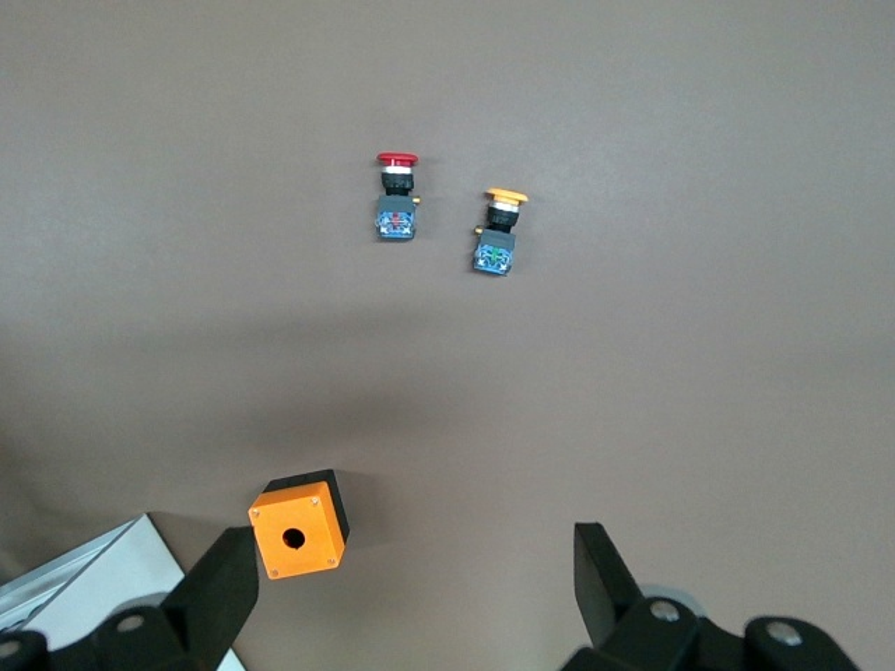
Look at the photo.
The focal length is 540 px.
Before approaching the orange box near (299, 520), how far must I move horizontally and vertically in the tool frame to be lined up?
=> 13.1 centimetres to the left; 15.6 centimetres down.
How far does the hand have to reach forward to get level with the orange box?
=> 33.9 centimetres.
